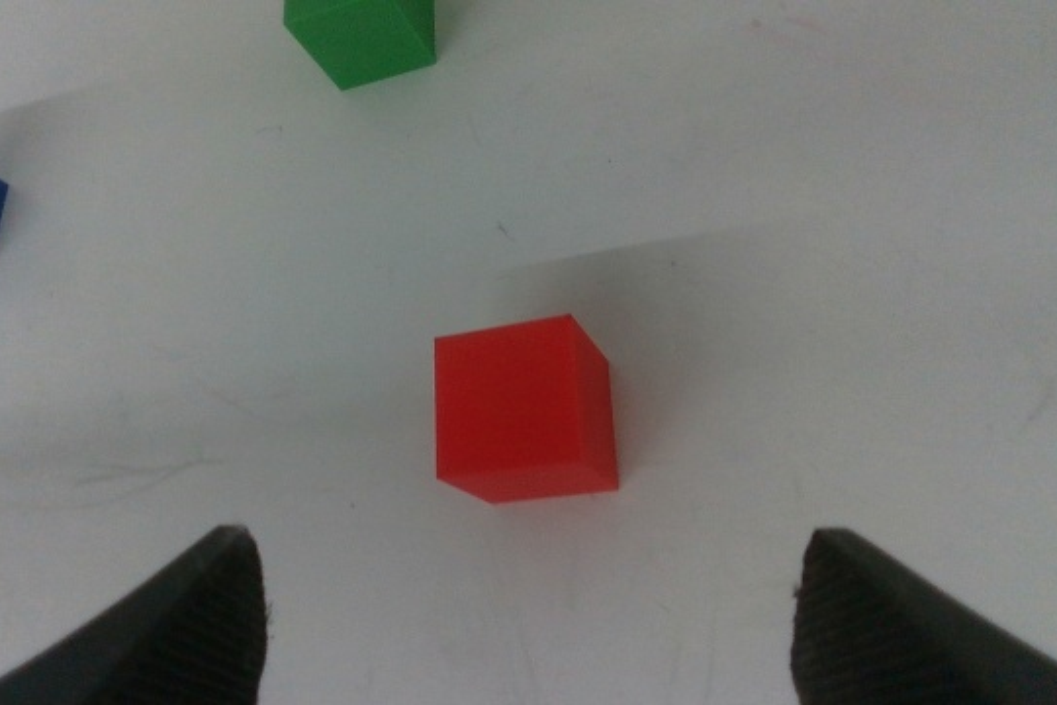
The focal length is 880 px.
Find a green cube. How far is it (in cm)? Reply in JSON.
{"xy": [368, 38], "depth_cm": 39.5}
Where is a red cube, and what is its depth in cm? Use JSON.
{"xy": [525, 414], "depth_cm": 27.0}
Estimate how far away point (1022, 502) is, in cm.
26.6
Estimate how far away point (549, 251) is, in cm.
35.6
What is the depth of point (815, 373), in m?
0.30
